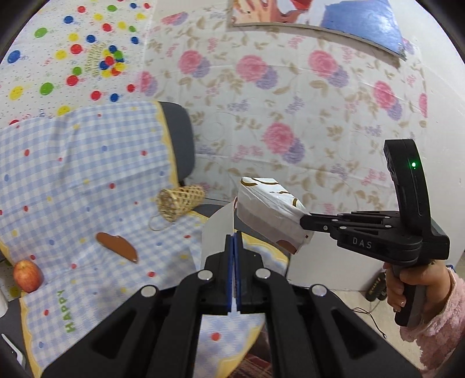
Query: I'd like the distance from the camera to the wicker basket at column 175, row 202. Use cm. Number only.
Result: 45.8
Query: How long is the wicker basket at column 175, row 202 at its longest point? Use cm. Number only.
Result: 14.5
